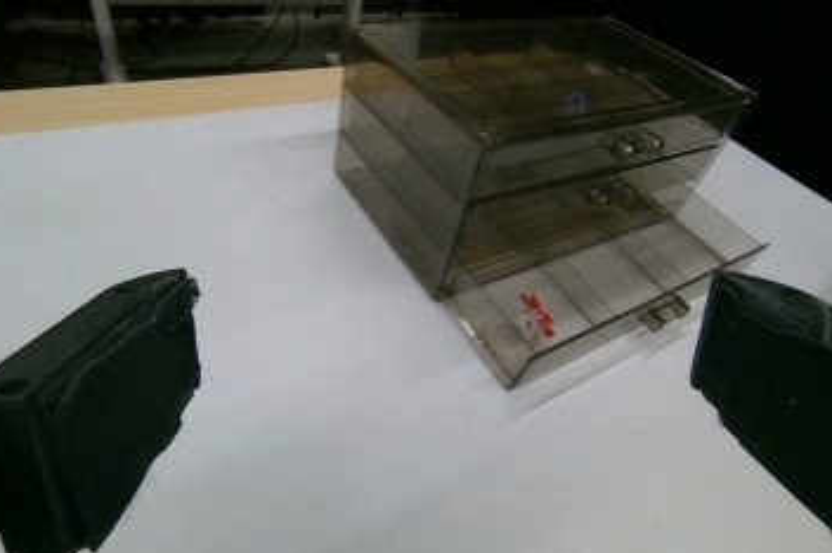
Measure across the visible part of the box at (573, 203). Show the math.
True size ≈ 25.1 cm
Endpoints: (360, 203), (710, 203)
Size in the image = 710 − 360 = 350 px
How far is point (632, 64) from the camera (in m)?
0.365
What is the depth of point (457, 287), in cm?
28.3
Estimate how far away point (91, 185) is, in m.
0.315
